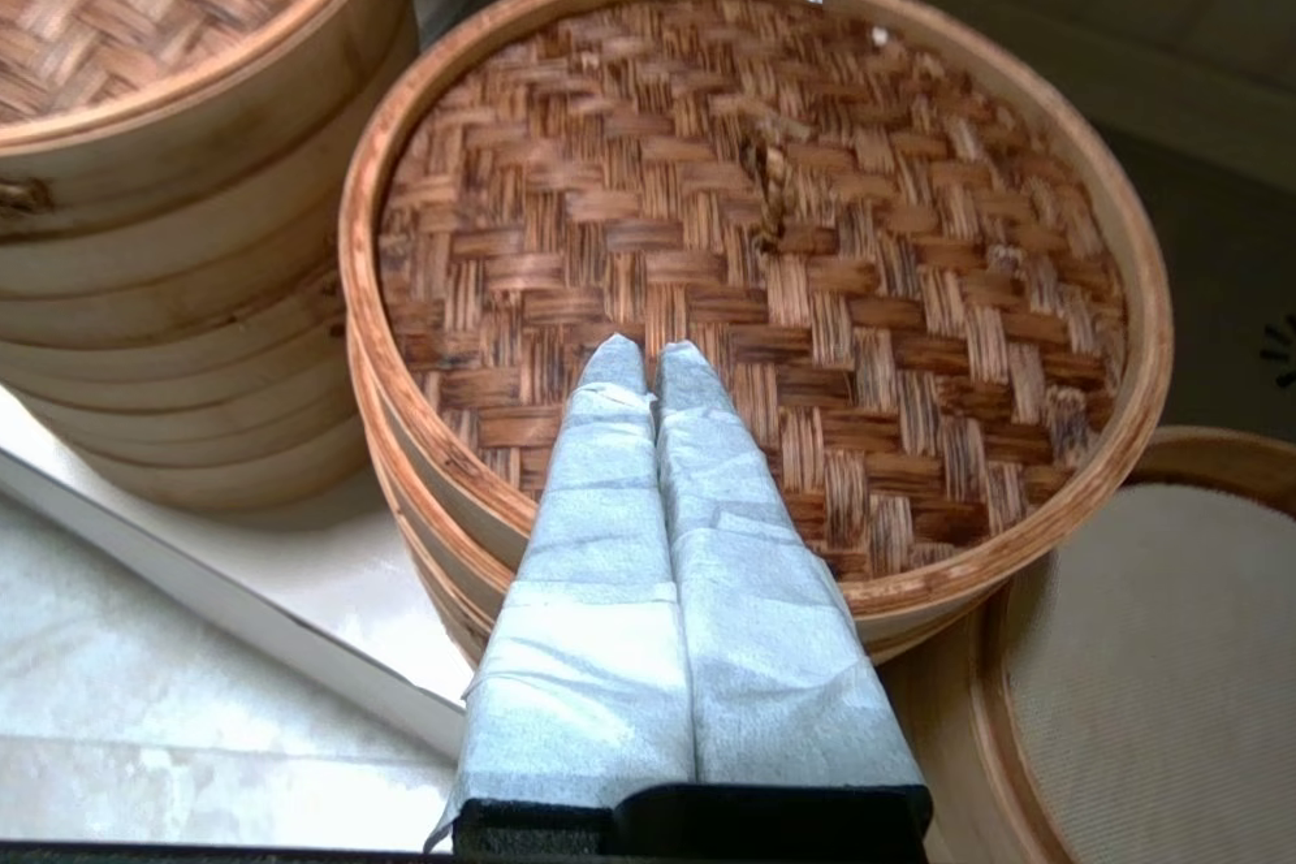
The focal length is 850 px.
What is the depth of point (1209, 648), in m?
0.39
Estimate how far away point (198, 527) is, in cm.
52.7
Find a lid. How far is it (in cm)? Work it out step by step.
Pixel: (781, 254)
Edges: (348, 306), (1171, 311)
Apparent span = sqrt((1171 - 348)^2 + (311 - 306)^2) = 823 px
Physical span ≈ 26.1 cm
Distance = focal length * physical span / apparent span = 850 * 26.1 / 823 = 27.0 cm
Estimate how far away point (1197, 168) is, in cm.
61.9
